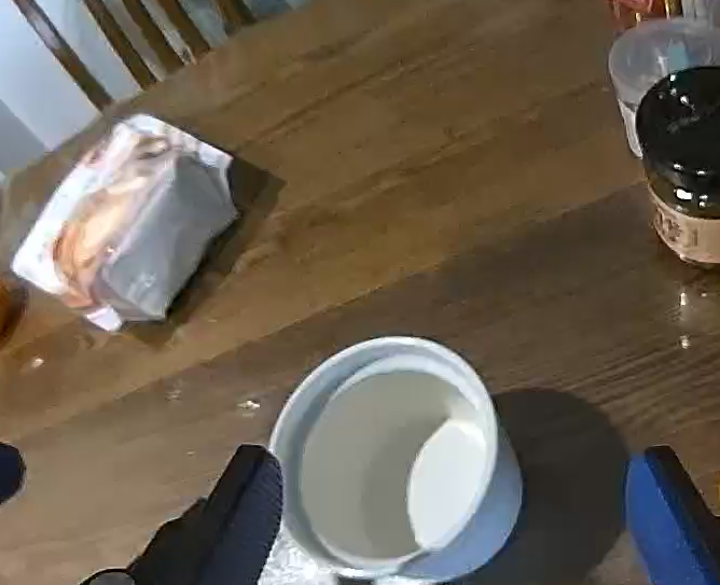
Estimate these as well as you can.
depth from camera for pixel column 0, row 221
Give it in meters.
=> 0.608 m
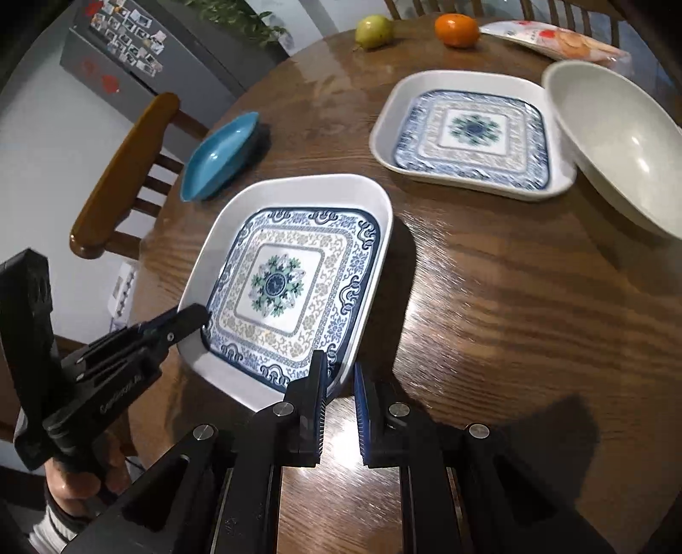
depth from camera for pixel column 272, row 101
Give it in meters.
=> 0.321 m
